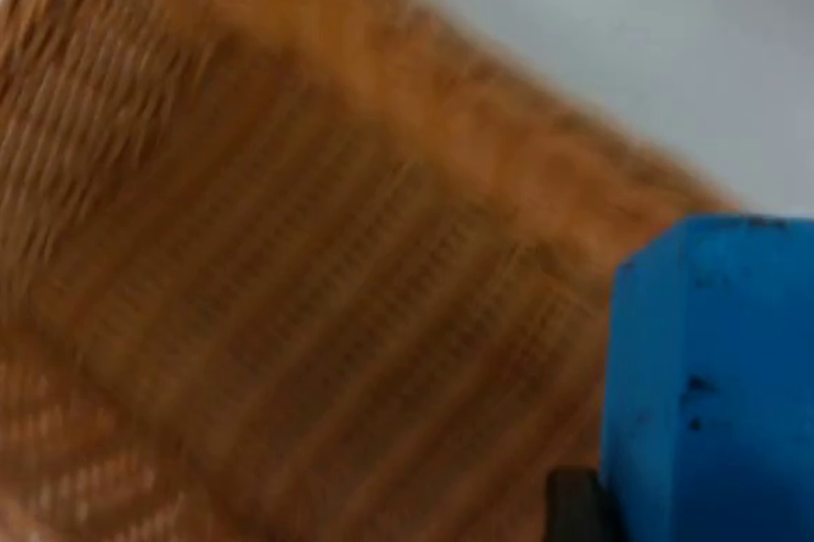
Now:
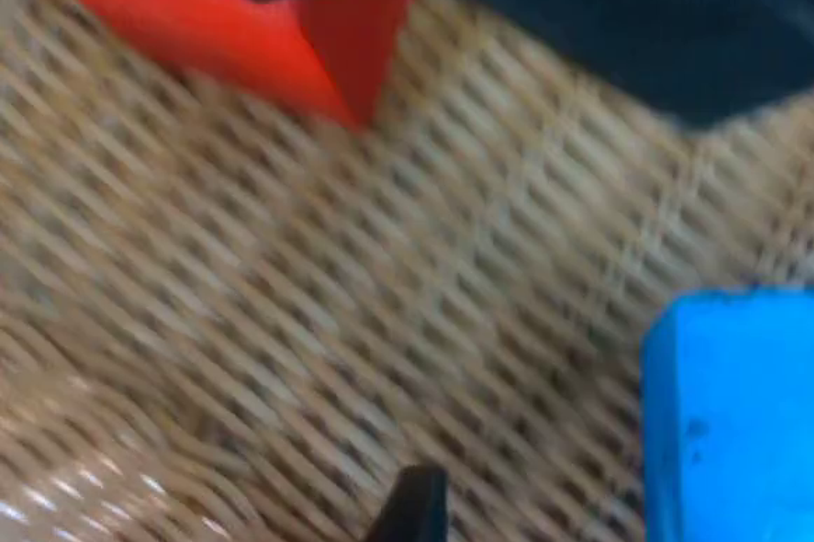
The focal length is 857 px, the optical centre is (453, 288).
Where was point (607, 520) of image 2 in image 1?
on the gripper
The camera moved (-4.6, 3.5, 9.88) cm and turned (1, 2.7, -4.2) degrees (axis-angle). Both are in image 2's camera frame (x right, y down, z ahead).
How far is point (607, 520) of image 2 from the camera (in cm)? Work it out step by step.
Same point in image 1: it moves with the camera, so can't triangulate
Depth ≈ 9.8 cm
